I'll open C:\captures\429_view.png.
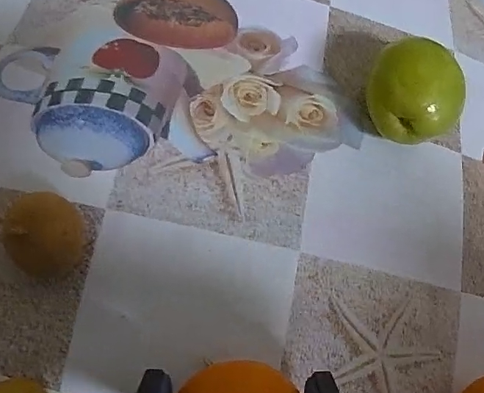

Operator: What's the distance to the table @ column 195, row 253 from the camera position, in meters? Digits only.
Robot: 0.145
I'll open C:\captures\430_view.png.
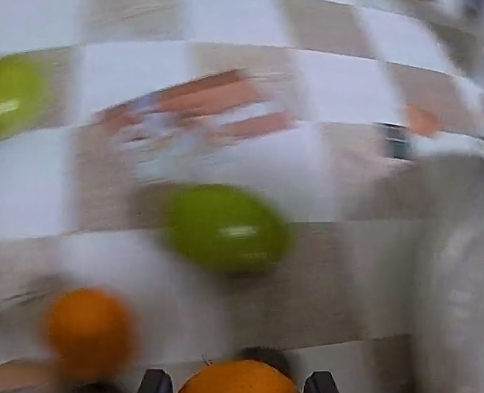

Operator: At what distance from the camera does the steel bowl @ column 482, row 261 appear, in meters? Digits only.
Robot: 0.235
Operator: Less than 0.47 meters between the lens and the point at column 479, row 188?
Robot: yes
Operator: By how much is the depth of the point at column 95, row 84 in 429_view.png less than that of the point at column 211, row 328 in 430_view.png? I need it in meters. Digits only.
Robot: 0.026
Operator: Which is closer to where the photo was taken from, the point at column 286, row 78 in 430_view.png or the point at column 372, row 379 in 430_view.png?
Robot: point at column 372, row 379 in 430_view.png
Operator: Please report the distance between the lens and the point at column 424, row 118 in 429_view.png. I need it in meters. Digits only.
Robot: 0.149
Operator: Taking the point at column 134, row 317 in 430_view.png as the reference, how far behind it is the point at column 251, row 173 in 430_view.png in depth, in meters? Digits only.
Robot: 0.046
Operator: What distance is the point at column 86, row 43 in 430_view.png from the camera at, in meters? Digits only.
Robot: 0.251
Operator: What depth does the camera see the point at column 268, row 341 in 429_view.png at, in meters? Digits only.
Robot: 0.138
